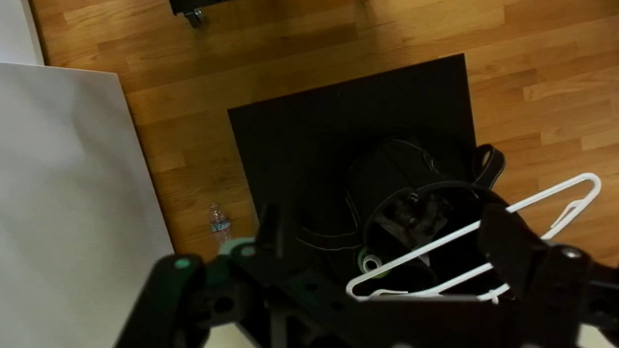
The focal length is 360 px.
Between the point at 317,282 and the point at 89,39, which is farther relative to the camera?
the point at 89,39

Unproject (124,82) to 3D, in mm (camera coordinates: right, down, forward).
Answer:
(-620, -306, 1229)

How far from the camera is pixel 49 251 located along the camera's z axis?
2.429 ft

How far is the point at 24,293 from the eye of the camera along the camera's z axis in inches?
26.00

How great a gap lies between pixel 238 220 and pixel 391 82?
797mm

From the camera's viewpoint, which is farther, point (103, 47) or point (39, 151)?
point (103, 47)

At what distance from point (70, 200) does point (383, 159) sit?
0.707 metres

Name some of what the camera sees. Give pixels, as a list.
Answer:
- white plastic hanger [419,251]
- clear bottle [220,226]

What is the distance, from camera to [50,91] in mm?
853

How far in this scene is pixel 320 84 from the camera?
4.088 ft

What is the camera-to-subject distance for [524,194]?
1370mm

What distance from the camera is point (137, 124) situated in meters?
1.262

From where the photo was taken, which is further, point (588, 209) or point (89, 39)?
point (588, 209)

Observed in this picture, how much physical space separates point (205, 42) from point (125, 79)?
298 millimetres

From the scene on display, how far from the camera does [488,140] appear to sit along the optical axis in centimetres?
130.9

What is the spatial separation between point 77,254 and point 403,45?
111.0 centimetres

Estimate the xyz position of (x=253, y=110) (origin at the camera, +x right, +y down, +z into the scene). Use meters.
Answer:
(-0.127, -0.144, 0.827)

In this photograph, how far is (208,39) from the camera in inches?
47.39
